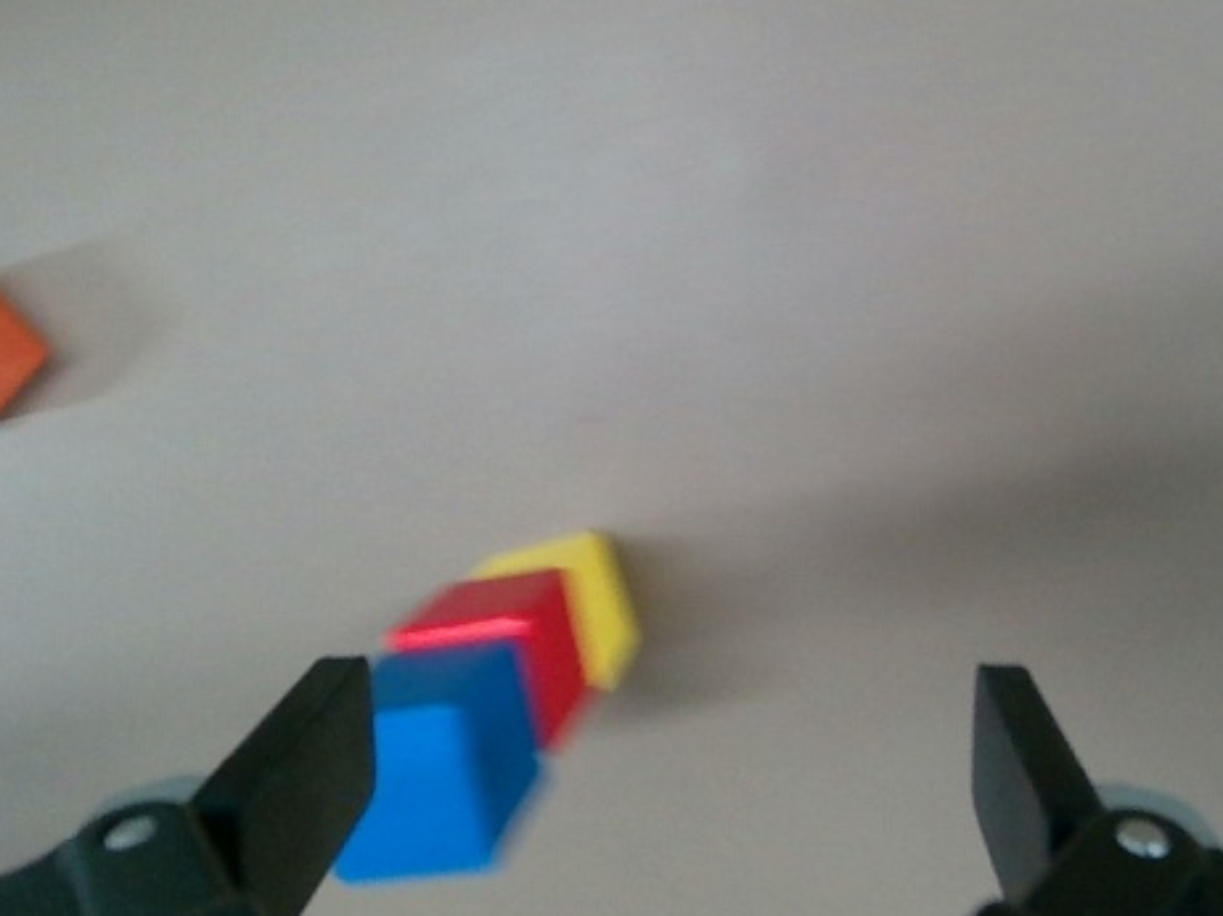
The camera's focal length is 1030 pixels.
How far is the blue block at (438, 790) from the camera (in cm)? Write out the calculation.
True size ≈ 6.1 cm
Opposite edges: (438, 652), (438, 874)
Size in pixels = 874 − 652 = 222 px
Depth = focal length × true size / size in pixels = 1030 × 6.1 / 222 = 28.3 cm
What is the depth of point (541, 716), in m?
0.32
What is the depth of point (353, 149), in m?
0.42
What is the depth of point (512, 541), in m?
0.43
